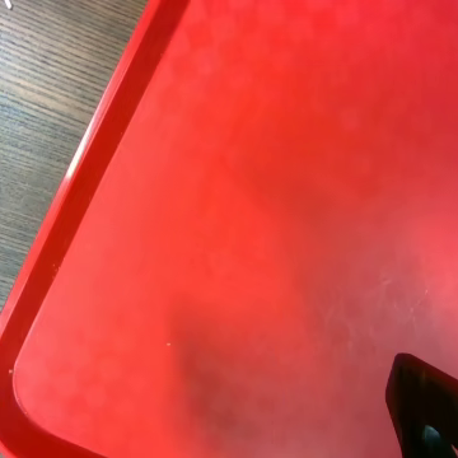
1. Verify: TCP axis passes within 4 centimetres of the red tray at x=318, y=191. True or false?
false
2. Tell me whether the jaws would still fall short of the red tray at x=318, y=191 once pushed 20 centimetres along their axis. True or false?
false
